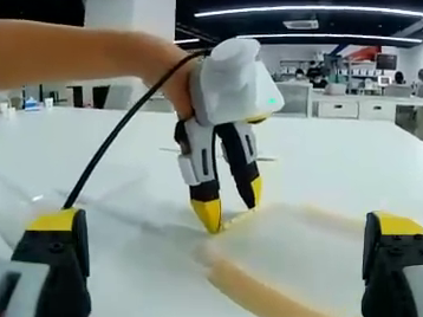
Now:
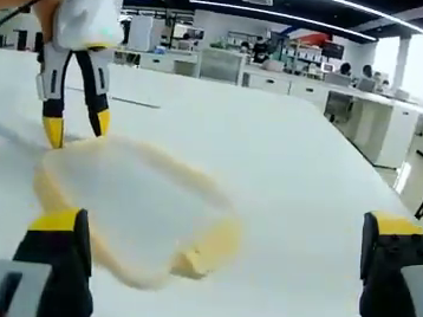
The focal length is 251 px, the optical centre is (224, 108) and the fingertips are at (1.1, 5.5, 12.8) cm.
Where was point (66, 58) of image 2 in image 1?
[212, 133]
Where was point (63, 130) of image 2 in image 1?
[220, 211]
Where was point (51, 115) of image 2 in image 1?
[206, 198]
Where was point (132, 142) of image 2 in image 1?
[293, 207]
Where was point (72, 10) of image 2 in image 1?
[231, 83]
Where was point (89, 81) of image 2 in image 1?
[236, 150]
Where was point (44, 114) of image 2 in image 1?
[194, 198]
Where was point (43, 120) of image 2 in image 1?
[193, 204]
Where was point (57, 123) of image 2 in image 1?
[214, 206]
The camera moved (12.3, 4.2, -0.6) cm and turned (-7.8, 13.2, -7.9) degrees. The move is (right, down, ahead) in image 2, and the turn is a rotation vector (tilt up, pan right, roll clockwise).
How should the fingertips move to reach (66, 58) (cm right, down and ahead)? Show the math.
Match in image 1: (212, 133)
Lens distortion: too large to triangulate
Depth ≈ 25.0 cm
Right of the camera ≈ -18.8 cm
Down from the camera ≈ -5.9 cm
From the fingertips = (right, down, depth) - fingertips = (-18.8, -5.9, 25.0) - (1.1, 5.5, 12.8) = (-19.9, -11.4, 12.2) cm
Between the fingers? no
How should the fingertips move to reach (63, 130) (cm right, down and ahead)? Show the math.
Match in image 1: (220, 211)
Lens distortion: too large to triangulate
Depth ≈ 25.7 cm
Right of the camera ≈ -19.6 cm
Down from the camera ≈ 2.7 cm
From the fingertips = (right, down, depth) - fingertips = (-19.6, 2.7, 25.7) - (1.1, 5.5, 12.8) = (-20.7, -2.8, 12.9) cm
Between the fingers? no
